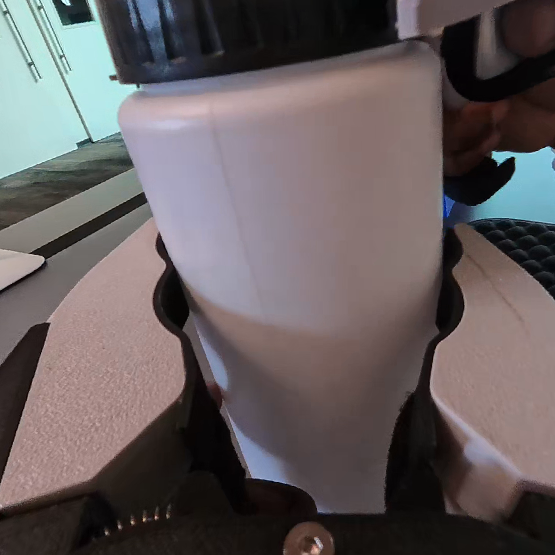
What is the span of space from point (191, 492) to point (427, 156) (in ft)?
0.237

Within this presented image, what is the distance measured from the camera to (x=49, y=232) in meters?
0.613

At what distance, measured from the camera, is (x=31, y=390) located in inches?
3.10

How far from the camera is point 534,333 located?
0.265ft

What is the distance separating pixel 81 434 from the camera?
7.1 centimetres

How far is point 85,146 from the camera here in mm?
4929

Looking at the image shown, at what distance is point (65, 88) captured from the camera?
4.770m

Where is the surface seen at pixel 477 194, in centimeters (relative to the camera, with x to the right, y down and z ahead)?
(9.7, -4.1, 19.6)

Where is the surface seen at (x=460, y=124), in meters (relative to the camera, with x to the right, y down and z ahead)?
(0.073, -0.061, 0.159)

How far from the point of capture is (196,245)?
0.090 meters

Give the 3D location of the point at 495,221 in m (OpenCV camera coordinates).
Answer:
(0.181, -0.047, 0.333)

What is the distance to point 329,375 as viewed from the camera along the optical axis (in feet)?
0.324

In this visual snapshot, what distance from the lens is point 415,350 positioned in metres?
0.105
